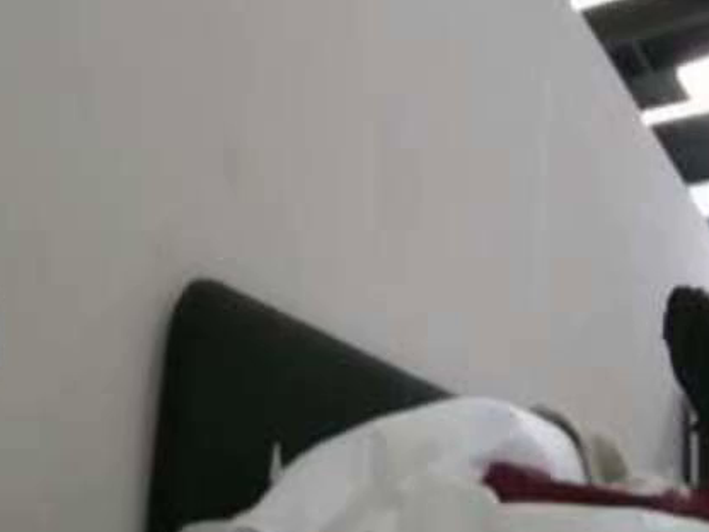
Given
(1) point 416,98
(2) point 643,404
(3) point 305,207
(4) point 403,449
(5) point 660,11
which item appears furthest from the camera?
(5) point 660,11

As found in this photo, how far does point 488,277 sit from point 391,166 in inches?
19.76

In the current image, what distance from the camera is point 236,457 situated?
4.617 ft

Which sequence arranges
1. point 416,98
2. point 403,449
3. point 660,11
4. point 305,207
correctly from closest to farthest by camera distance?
point 403,449 → point 305,207 → point 416,98 → point 660,11

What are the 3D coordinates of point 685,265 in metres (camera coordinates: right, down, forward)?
(1.498, 0.004, 3.983)

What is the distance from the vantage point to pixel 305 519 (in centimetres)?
107.9

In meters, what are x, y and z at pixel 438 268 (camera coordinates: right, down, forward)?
(0.202, 0.007, 2.101)

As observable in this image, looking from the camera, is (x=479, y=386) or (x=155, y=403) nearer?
(x=155, y=403)

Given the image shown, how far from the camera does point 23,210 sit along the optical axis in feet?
3.76

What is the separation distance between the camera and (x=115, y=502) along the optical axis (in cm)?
125.0

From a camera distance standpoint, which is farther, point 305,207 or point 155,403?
point 305,207

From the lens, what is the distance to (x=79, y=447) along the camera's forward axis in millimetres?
1203

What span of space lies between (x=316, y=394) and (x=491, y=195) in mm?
977

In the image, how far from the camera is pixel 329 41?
178.3 centimetres

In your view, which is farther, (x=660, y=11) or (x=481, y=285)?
(x=660, y=11)

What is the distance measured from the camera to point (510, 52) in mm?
2542

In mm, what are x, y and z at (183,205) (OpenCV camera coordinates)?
(-295, -77, 1405)

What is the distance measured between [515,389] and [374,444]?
51.08 inches

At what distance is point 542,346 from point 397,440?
148.7cm

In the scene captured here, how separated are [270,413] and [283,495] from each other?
370 mm

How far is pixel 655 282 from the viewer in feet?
11.68

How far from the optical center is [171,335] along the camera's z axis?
1.36 metres

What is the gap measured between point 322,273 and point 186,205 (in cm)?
38.9
